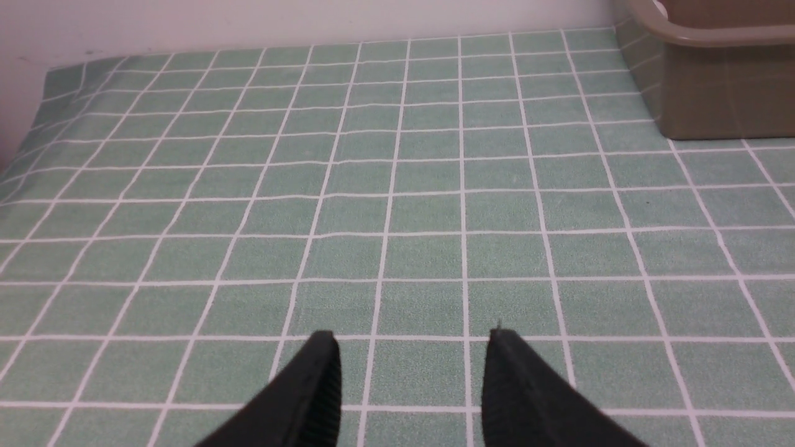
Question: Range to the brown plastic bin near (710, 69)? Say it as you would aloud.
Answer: thirty-four centimetres

